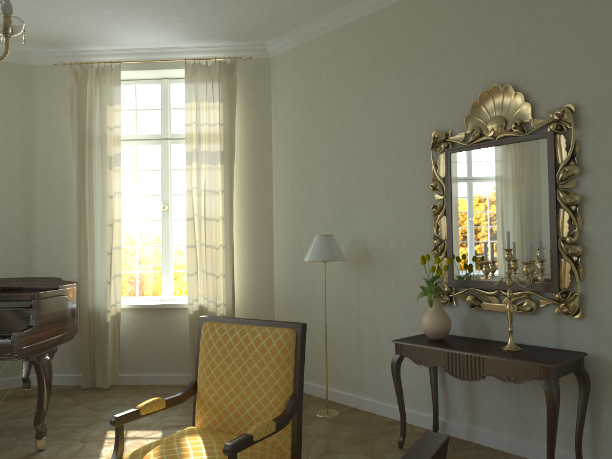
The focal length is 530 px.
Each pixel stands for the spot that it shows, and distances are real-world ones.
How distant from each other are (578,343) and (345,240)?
213 cm

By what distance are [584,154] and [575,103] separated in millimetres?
335

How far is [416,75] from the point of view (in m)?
4.30

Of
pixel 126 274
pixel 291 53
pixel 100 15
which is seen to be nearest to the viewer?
pixel 100 15

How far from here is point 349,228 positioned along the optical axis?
4.84 metres

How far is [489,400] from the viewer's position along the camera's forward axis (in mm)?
3808

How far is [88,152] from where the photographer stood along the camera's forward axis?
560cm

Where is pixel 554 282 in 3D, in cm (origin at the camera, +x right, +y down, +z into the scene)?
(160, 34, 342)

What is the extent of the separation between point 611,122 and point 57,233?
5.29 meters

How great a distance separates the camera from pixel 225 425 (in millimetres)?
2637

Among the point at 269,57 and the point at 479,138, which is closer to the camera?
the point at 479,138

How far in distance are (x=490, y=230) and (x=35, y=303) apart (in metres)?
3.27

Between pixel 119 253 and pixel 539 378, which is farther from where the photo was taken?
pixel 119 253

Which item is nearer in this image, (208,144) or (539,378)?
(539,378)

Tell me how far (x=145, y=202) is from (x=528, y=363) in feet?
14.7

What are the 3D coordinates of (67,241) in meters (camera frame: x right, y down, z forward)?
(-2.60, 0.13, 5.77)

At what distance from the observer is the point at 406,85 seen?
4374 millimetres

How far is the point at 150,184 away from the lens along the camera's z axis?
607 centimetres

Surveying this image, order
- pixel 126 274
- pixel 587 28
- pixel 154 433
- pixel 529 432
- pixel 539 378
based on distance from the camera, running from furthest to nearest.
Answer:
pixel 126 274, pixel 154 433, pixel 529 432, pixel 587 28, pixel 539 378

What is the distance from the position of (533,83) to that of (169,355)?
434 centimetres

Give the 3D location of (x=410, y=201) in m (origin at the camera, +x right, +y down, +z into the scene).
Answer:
(0.86, -0.23, 4.33)

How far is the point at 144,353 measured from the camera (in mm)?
5694

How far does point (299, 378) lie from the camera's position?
2.49 metres
